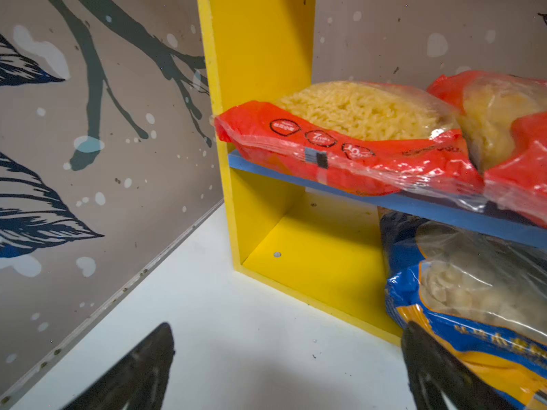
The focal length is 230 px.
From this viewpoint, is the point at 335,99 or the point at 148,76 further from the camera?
the point at 148,76

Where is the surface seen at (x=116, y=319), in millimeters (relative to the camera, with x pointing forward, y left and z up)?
(244, 157, -108)

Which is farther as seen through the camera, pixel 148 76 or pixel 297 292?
pixel 148 76

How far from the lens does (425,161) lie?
0.114 metres

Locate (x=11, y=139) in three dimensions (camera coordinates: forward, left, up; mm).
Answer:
(213, 228, 54)

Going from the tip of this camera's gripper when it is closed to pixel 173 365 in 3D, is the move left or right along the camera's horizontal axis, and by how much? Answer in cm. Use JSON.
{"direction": "left", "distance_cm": 9.1}

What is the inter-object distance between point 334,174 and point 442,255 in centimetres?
13.7

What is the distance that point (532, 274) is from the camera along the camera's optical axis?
17.7cm

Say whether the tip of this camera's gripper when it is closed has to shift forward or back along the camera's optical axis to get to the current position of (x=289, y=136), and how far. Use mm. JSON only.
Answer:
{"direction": "forward", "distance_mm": 52}

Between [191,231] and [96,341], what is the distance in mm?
220

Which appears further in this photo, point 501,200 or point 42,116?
point 42,116

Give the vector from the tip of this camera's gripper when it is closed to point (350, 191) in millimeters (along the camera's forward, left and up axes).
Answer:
(48, -45, 57)

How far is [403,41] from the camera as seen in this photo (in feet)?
1.188

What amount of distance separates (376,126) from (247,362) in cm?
21.3

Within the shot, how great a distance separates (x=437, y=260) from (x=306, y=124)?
0.155 meters

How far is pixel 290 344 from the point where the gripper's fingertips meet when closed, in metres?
0.144

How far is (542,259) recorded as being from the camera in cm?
19.7

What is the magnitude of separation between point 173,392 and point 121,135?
0.886 ft

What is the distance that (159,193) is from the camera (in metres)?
0.366

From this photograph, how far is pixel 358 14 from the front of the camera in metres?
0.368

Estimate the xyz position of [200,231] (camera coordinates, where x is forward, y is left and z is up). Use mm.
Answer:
(356, 109, -37)

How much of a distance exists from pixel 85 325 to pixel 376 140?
37.4cm

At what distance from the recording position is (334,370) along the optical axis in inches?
7.83

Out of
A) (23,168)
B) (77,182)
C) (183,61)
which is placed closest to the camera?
(23,168)

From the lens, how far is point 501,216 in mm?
129

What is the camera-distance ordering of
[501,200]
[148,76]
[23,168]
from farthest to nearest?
1. [148,76]
2. [23,168]
3. [501,200]

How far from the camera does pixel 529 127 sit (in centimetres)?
9.5
